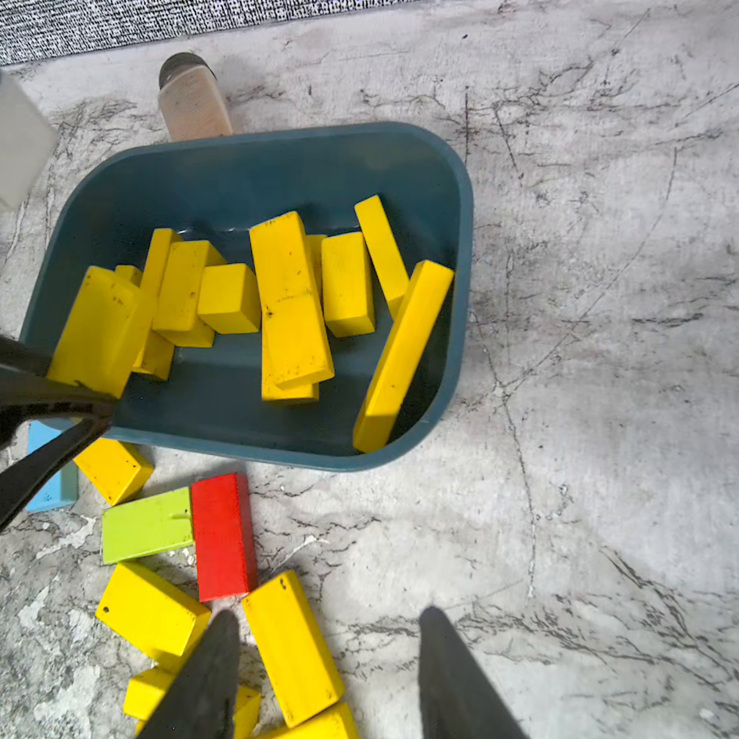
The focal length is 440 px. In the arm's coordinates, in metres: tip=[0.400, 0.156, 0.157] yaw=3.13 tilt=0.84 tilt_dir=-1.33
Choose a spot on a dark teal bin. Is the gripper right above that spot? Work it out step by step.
Dark teal bin: at (259, 158)
Where the gripper would land: (406, 592)
Gap right in the image ≈ -0.067 m
Gap up in the image ≈ 0.216 m
Image right, in the arm's axes = (cos(yaw), sin(yaw)) = (cos(3.13), sin(3.13)) = (-1.000, 0.012)
Image up, in the arm's axes = (-sin(yaw), cos(yaw)) = (-0.012, -1.000)
Move = gap right × image right + gap up × image up = -0.067 × (-1.000, 0.012) + 0.216 × (-0.012, -1.000) = (0.064, -0.217) m
Goal = tip + move = (0.400, 0.156) + (0.064, -0.217) = (0.464, -0.061) m
Length of the move = √(0.064² + (-0.217)²) = 0.226 m
Lined up (within 0.02 m)? 0.226 ≥ 0.02, so no
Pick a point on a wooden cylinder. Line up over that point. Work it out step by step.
Wooden cylinder: at (191, 96)
Where the gripper would land: (406, 592)
Gap right in the image ≈ -0.126 m
Gap up in the image ≈ 0.293 m
Image right, in the arm's axes = (cos(yaw), sin(yaw)) = (cos(3.13), sin(3.13)) = (-1.000, 0.012)
Image up, in the arm's axes = (-sin(yaw), cos(yaw)) = (-0.012, -1.000)
Move = gap right × image right + gap up × image up = -0.126 × (-1.000, 0.012) + 0.293 × (-0.012, -1.000) = (0.122, -0.295) m
Goal = tip + move = (0.400, 0.156) + (0.122, -0.295) = (0.522, -0.139) m
Length of the move = √(0.122² + (-0.295)²) = 0.319 m
Lined up before moving (within 0.02 m)? 0.319 ≥ 0.02, so no
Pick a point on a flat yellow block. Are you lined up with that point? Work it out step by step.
Flat yellow block: at (97, 331)
Where the gripper would land: (406, 592)
Gap right in the image ≈ -0.106 m
Gap up in the image ≈ 0.095 m
Image right, in the arm's axes = (cos(yaw), sin(yaw)) = (cos(3.13), sin(3.13)) = (-1.000, 0.012)
Image up, in the arm's axes = (-sin(yaw), cos(yaw)) = (-0.012, -1.000)
Move = gap right × image right + gap up × image up = -0.106 × (-1.000, 0.012) + 0.095 × (-0.012, -1.000) = (0.105, -0.096) m
Goal = tip + move = (0.400, 0.156) + (0.105, -0.096) = (0.505, 0.060) m
Length of the move = √(0.105² + (-0.096)²) = 0.142 m
Lined up (within 0.02 m)? 0.142 ≥ 0.02, so no
